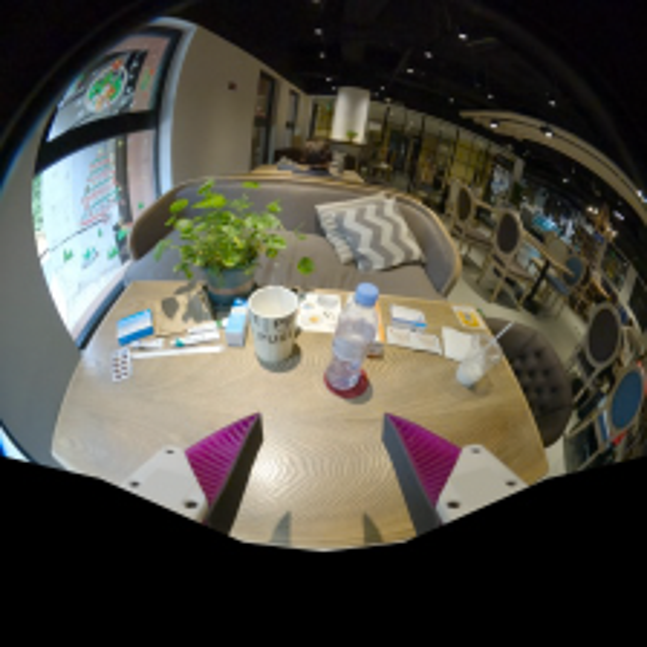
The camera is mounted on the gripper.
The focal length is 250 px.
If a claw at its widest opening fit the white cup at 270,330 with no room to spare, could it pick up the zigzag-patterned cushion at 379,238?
no

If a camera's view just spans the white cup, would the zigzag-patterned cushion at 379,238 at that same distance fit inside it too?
no

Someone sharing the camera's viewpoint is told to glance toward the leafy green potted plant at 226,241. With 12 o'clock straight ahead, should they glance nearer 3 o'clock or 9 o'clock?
9 o'clock

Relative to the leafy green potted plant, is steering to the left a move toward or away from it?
toward

